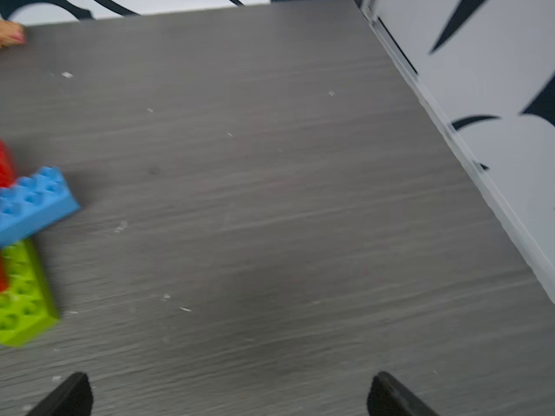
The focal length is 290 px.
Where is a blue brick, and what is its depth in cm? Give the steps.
Pixel: (32, 204)
Opposite edges: (10, 187), (35, 232)
Size in the image = sqrt((35 - 10)^2 + (232 - 187)^2) = 51 px
Actual size ≈ 4.0 cm
Depth = focal length * actual size / size in the image = 290 * 4.0 / 51 = 22.7 cm
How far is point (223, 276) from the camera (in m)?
0.237
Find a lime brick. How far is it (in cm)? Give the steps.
Pixel: (23, 312)
Opposite edges: (1, 249), (31, 339)
Size in the image = sqrt((31 - 1)^2 + (339 - 249)^2) = 95 px
Actual size ≈ 7.0 cm
Depth = focal length * actual size / size in the image = 290 * 7.0 / 95 = 21.4 cm
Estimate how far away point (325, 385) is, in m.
0.199
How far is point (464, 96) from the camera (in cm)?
34.0
